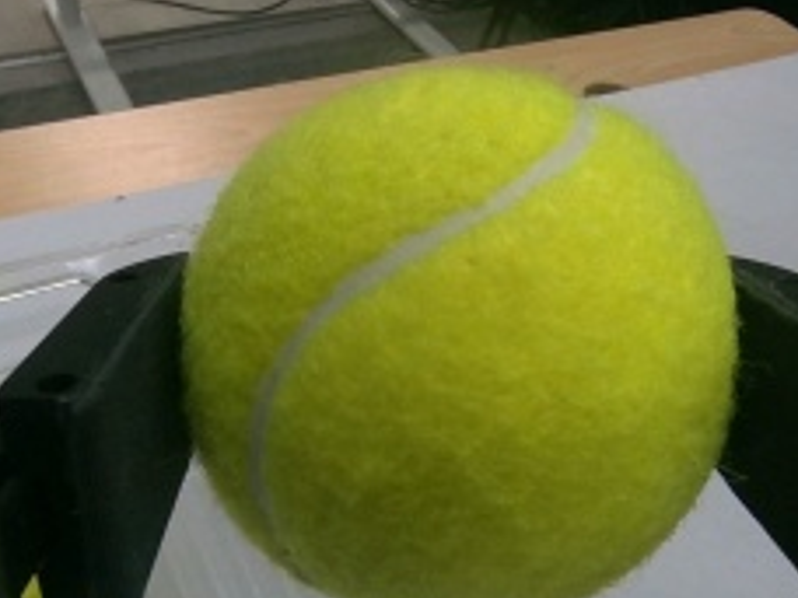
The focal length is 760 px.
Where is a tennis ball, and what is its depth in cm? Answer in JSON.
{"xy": [456, 295], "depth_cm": 7.6}
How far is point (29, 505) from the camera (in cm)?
7.7
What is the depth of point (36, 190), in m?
0.386
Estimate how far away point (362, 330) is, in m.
0.078
